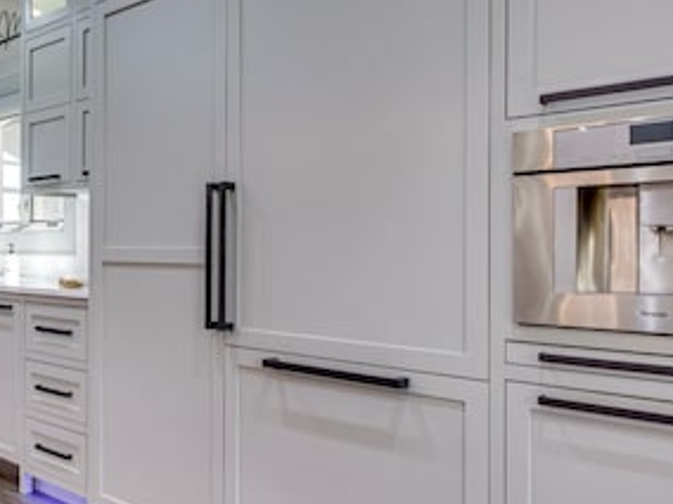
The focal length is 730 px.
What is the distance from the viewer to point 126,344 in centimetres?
254

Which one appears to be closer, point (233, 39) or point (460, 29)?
point (460, 29)

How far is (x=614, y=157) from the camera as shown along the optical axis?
1.56m

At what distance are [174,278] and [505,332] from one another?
1159mm

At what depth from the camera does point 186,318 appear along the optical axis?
2.36 meters

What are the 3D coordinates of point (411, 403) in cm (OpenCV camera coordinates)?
(18, 38, 186)

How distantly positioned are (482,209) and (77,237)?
272cm

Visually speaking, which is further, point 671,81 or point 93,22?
point 93,22

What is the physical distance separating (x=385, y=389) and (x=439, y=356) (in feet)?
0.60

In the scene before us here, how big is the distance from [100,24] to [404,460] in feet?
6.24

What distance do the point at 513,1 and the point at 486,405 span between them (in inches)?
36.2

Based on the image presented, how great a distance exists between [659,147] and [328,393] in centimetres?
102

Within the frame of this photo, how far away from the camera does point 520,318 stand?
5.51 ft

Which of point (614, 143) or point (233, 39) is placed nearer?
point (614, 143)

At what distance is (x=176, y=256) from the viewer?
238cm

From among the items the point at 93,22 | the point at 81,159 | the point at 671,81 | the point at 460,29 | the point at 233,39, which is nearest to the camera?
the point at 671,81

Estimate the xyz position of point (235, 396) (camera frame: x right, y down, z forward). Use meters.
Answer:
(-0.32, 0.45, 2.23)

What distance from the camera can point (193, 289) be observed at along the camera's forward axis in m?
2.34

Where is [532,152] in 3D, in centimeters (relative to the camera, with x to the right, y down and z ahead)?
(41, -22, 166)

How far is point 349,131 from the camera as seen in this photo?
197 centimetres

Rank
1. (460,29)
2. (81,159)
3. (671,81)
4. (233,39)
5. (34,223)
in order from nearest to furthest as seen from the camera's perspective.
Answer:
(671,81) → (460,29) → (233,39) → (81,159) → (34,223)

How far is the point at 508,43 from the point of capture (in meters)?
1.71

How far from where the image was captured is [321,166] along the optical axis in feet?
6.66
